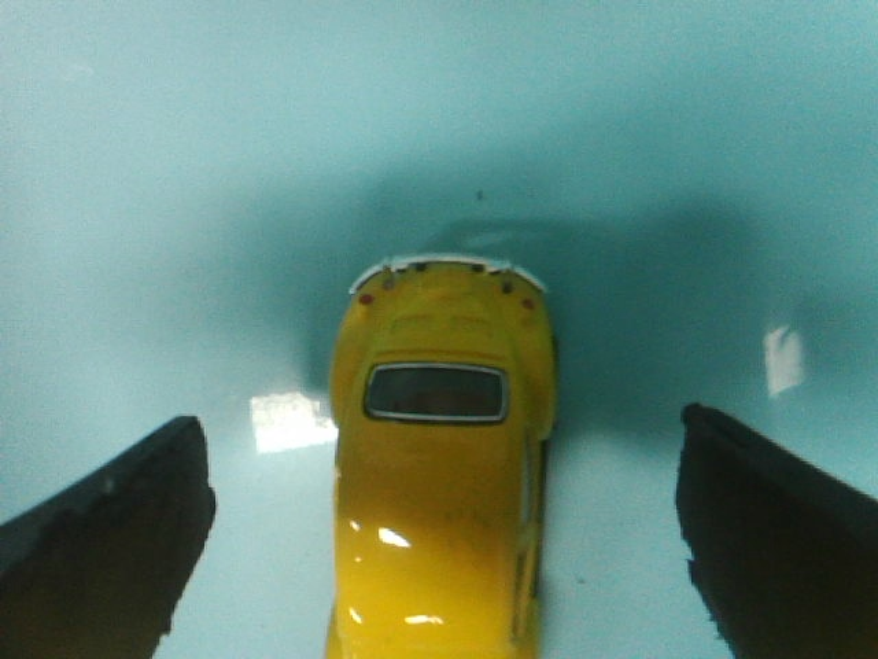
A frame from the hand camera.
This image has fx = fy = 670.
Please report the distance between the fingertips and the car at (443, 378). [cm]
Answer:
2cm
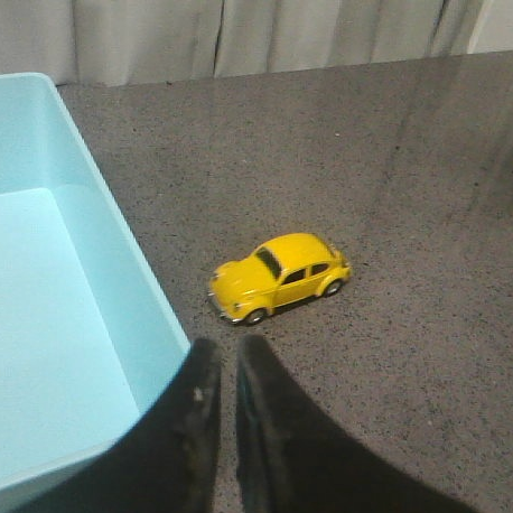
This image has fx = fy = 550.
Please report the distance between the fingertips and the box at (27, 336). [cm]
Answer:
28cm
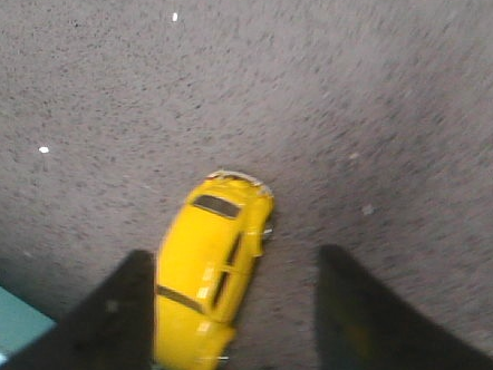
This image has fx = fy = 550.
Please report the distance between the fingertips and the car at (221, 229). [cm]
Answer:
16cm
